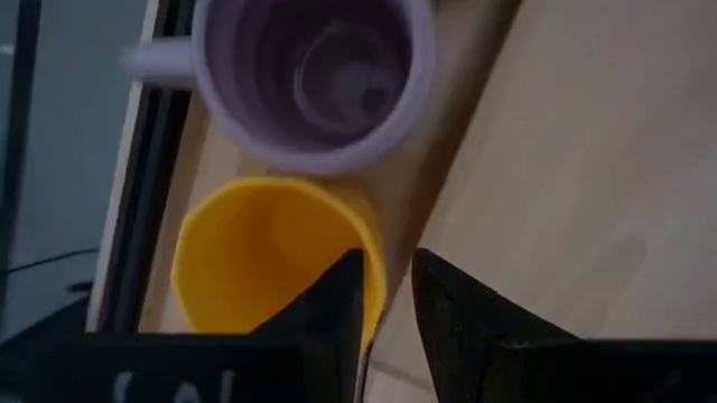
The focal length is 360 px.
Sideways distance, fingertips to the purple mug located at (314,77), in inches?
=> 1.4 inches left
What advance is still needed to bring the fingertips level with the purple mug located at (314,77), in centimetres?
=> 11.4 centimetres
